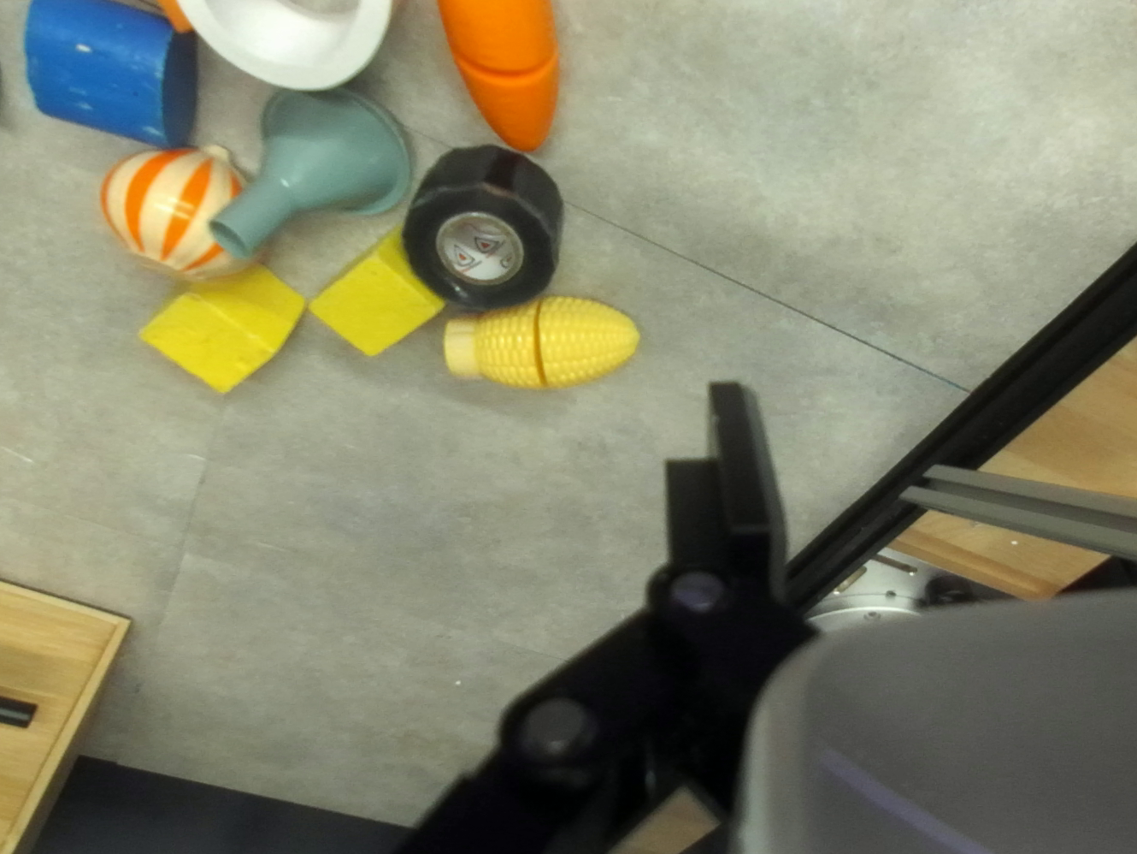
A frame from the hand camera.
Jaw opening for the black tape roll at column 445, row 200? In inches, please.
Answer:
Probably around 2.1 inches.
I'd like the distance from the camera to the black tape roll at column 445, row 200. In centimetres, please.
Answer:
Maybe 32.2 centimetres.
